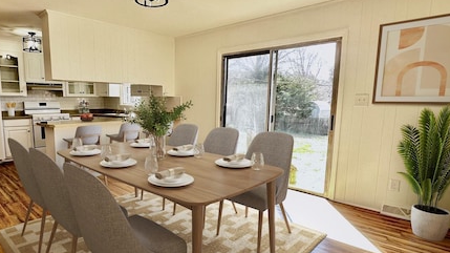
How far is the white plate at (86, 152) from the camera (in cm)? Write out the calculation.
Endpoints: (69, 153), (100, 152)
Actual size ≈ 29.0 cm
Apparent size = √((100 − 69)² + (153 − 152)²) = 31 px
Focal length ≈ 270 px
Distance = focal length × actual size / apparent size = 270 × 29.0 / 31 = 252.6 cm
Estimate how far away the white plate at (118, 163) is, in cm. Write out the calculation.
Endpoints: (99, 163), (136, 163)
Actual size ≈ 28.7 cm
Apparent size = 136 − 99 = 37 px
Distance = focal length × actual size / apparent size = 270 × 28.7 / 37 = 209.4 cm
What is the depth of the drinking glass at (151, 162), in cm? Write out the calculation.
Endpoints: (150, 152), (150, 175)
Actual size ≈ 16.0 cm
Apparent size = 175 − 152 = 23 px
Distance = focal length × actual size / apparent size = 270 × 16.0 / 23 = 187.8 cm
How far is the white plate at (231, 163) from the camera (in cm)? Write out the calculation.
Endpoints: (214, 163), (252, 163)
Actual size ≈ 29.3 cm
Apparent size = 252 − 214 = 38 px
Distance = focal length × actual size / apparent size = 270 × 29.3 / 38 = 208.2 cm
